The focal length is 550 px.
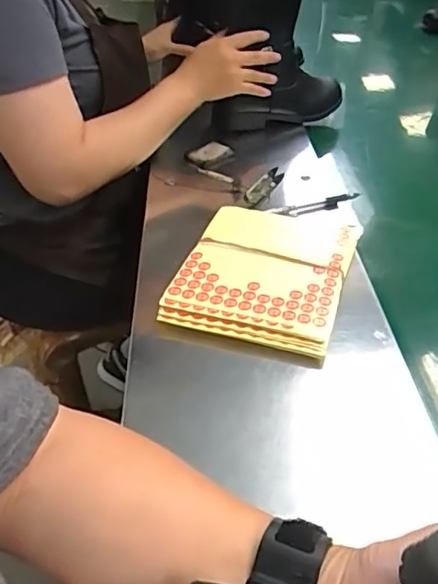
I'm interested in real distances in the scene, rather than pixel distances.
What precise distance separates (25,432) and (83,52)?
51.0 centimetres

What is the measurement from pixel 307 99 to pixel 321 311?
1.546 feet

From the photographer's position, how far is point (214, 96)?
76.9 centimetres

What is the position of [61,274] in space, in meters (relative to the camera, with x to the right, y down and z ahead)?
(-0.219, -0.027, 0.804)

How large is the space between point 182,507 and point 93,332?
22.41 inches

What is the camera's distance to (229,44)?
29.13 inches

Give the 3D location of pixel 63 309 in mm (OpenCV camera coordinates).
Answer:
(-227, 21, 851)

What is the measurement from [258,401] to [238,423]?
0.076 ft

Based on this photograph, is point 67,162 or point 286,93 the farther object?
point 286,93

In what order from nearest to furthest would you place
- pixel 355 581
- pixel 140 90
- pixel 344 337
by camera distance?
pixel 355 581 → pixel 344 337 → pixel 140 90

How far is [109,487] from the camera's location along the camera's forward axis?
35.1 cm

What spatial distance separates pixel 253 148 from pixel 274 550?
0.68 metres

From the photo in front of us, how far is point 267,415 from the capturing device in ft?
1.47

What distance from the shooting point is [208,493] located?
0.36m

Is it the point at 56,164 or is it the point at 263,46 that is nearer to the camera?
the point at 56,164

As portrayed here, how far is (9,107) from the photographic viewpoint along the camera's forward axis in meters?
0.61

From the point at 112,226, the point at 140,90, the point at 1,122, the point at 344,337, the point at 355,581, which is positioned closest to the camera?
the point at 355,581

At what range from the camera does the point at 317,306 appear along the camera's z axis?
1.684 feet

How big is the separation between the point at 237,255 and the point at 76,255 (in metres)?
0.32

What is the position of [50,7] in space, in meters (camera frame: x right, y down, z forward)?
(-0.192, -0.324, 0.610)

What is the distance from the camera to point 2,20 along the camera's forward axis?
54.5cm

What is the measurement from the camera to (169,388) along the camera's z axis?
0.48 m

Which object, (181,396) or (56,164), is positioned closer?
(181,396)
